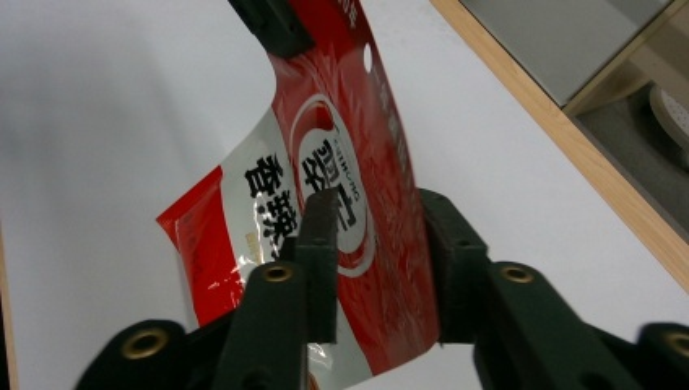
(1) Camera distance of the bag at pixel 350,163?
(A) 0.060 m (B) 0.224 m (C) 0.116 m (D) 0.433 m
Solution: (C)
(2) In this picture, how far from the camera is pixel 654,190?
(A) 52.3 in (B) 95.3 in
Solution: (A)
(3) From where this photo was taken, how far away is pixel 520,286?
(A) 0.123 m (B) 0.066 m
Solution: (B)
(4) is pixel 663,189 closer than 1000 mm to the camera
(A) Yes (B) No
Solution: (B)
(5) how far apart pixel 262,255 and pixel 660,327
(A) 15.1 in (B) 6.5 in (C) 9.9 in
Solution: (B)
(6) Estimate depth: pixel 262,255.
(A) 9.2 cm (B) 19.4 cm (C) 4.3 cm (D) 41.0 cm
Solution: (B)
